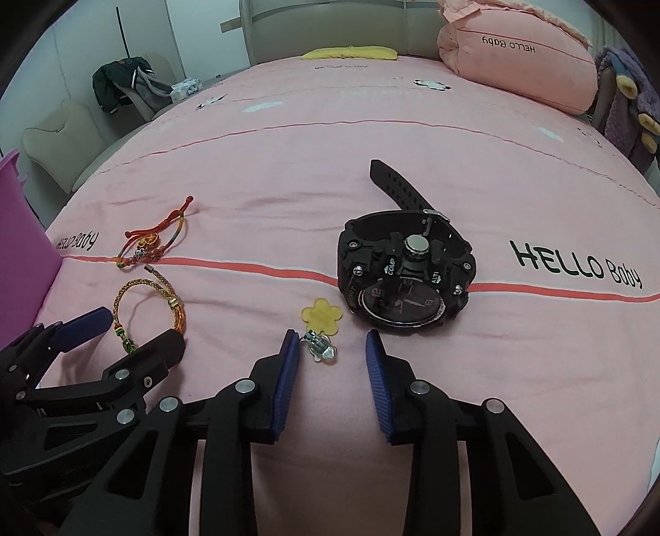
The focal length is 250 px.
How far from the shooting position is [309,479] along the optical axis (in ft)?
0.259

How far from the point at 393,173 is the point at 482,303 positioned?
0.106 m

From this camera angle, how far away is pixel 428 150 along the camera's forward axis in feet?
0.718

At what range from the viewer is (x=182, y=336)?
119 millimetres

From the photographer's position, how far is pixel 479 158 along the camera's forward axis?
210 mm

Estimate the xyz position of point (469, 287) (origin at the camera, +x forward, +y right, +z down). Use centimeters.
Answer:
(12.6, 7.6, 0.4)

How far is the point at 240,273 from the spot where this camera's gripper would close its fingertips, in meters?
0.072

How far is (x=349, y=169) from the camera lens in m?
0.205

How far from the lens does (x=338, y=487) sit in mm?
76

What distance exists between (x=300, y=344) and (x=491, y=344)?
0.095 m

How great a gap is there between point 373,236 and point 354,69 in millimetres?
841

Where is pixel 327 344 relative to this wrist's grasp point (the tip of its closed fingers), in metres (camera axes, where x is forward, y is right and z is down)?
(-0.012, -0.003, -0.007)

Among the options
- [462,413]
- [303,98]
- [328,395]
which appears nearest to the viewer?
[462,413]

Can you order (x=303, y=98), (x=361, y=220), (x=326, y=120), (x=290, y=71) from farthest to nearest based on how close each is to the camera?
(x=290, y=71) > (x=303, y=98) > (x=326, y=120) > (x=361, y=220)

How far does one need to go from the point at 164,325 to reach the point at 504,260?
0.696 ft

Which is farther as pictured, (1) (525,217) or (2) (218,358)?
(1) (525,217)

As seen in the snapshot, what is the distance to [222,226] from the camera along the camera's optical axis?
0.174 m

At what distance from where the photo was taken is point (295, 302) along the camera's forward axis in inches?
5.20

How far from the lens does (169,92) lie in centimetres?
84.3

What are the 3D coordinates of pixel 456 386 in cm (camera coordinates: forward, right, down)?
(9.7, 5.6, 4.7)

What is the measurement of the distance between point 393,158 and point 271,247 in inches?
5.69

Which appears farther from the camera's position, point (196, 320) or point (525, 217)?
point (525, 217)

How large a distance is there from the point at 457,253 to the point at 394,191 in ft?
0.240

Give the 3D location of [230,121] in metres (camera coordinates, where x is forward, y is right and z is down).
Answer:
(0.350, -0.175, -0.276)

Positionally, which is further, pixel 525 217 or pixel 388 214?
pixel 525 217

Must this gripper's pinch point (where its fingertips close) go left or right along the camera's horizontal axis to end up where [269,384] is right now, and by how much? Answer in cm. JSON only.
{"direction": "left", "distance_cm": 2.3}

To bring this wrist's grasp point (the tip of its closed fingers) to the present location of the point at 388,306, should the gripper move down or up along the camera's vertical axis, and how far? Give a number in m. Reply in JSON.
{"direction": "up", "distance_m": 0.025}
